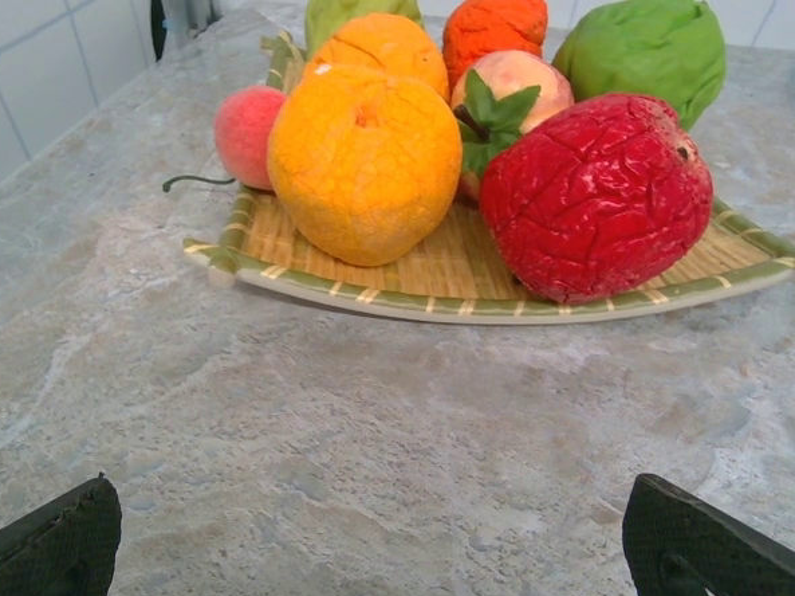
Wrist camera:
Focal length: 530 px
To point straight at the orange fruit at (363, 144), the robot's hand shifts in its camera picture up.
My fingers reach the green fruit at (656, 47) once I move 115 millimetres to the right, 76 millimetres up and 167 millimetres forward.
The approach-axis offset between the TCP and the orange fruit at (363, 144) is 97 millimetres.
Relative to where the gripper currently aims, the red fruit at (599, 197) lies 63 millimetres to the right and 38 millimetres up.
Measured along the approach axis, the fingertips are short of the red fruit at (599, 197) by 74 millimetres.
The side-to-side move that centers the gripper on the orange fruit at (363, 144) is 2 millimetres to the left.
